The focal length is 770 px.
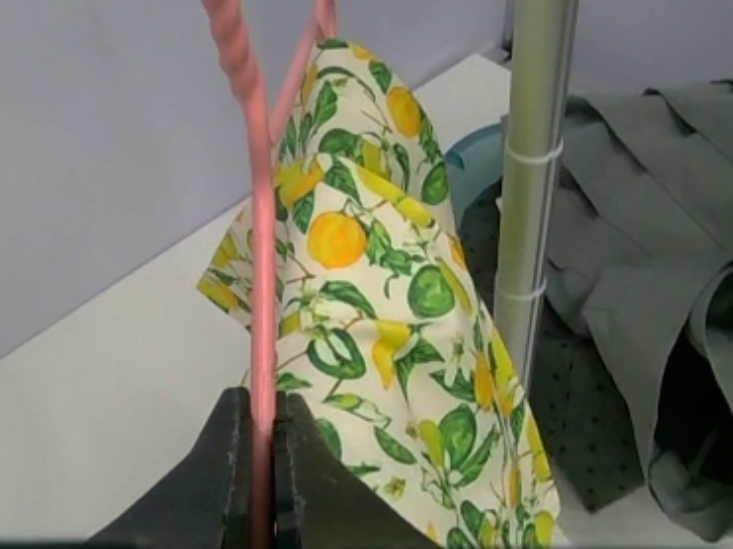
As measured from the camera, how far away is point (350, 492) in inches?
3.70

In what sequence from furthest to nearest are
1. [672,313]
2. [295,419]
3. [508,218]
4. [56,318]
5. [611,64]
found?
[611,64]
[56,318]
[672,313]
[508,218]
[295,419]

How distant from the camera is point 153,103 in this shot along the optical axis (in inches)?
25.40

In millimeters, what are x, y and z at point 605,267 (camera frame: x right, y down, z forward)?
(150, -4, 507)

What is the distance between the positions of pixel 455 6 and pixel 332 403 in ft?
2.38

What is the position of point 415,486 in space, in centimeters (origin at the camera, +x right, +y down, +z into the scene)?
(1.4, 6.2, 22.6)

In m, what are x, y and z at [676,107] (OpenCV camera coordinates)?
(0.224, -0.121, 0.593)

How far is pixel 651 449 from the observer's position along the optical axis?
1.471ft

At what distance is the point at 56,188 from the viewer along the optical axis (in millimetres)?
623

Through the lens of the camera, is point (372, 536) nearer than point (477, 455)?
Yes

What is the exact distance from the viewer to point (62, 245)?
66.1cm

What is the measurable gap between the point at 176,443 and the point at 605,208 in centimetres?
37.7

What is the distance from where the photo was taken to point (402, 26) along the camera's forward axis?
2.680ft

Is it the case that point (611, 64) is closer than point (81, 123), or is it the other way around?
point (81, 123)

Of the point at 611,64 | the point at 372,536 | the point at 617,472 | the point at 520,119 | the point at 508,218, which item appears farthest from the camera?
the point at 611,64

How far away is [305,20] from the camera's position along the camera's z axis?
718mm

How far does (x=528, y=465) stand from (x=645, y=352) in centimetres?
16.2

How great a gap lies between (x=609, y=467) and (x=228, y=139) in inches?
17.46

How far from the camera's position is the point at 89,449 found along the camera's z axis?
61.8cm

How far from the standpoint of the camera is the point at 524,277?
1.193 ft

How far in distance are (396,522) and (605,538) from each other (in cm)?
52.2

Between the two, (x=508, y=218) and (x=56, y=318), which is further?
(x=56, y=318)

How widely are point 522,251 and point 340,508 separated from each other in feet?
0.90
